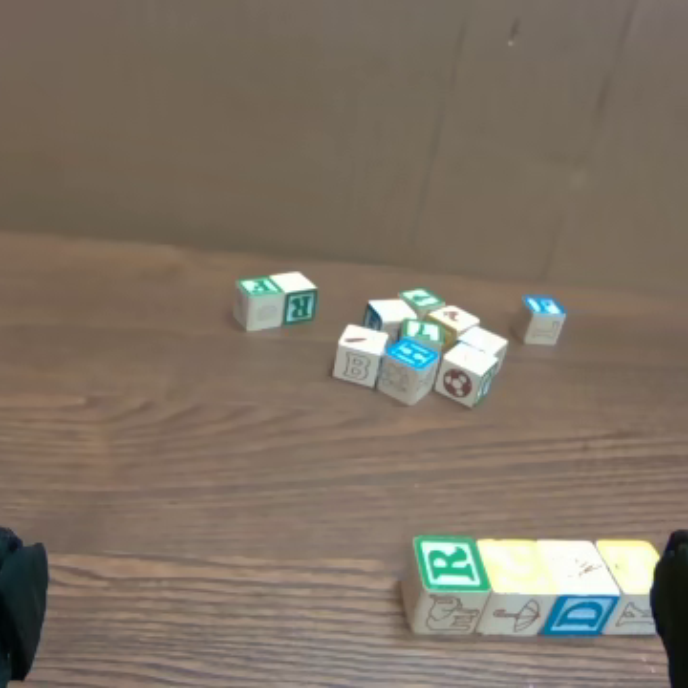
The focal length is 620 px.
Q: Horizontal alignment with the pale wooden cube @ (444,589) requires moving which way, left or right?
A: Pretty sure it's right.
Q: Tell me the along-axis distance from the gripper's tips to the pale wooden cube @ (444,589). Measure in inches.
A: About 4.7 in, forward only.
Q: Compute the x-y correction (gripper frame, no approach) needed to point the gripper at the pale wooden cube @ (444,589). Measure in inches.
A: The alignment correction needed for the pale wooden cube @ (444,589) in the end effector's frame is 2.0 in right and 5.3 in down.
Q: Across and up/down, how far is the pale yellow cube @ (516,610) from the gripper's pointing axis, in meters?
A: Aligning the claw with the pale yellow cube @ (516,610) in the end effector's frame takes 0.084 m right and 0.150 m down.
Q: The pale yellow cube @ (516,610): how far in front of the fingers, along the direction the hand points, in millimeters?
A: Approx. 121 mm.
